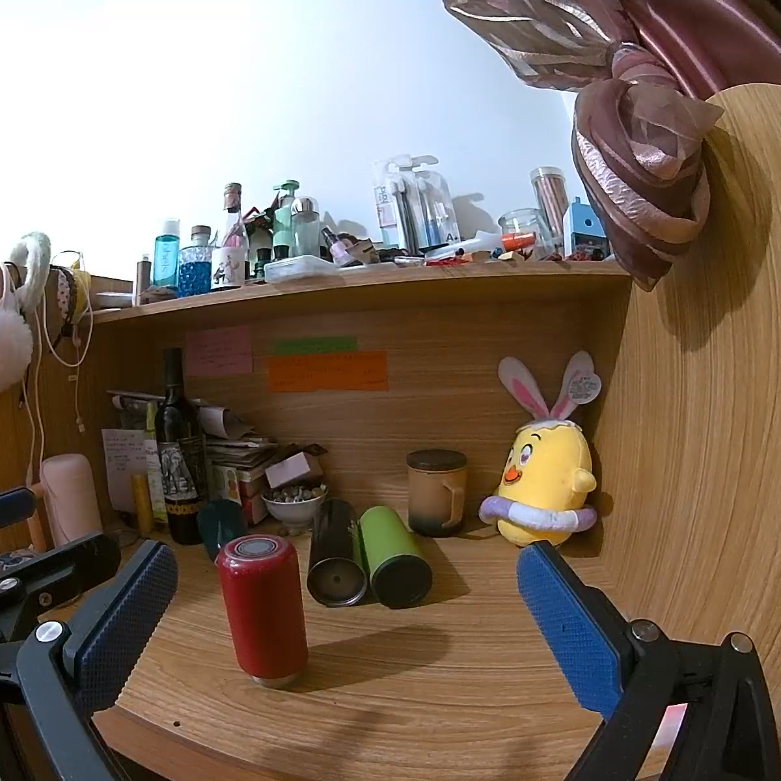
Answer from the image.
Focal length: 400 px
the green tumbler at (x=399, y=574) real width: 5.7 centimetres
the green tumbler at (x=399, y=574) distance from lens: 39.8 centimetres
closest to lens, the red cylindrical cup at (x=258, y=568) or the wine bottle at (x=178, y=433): the red cylindrical cup
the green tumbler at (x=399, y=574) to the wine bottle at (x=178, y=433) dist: 36.2 centimetres
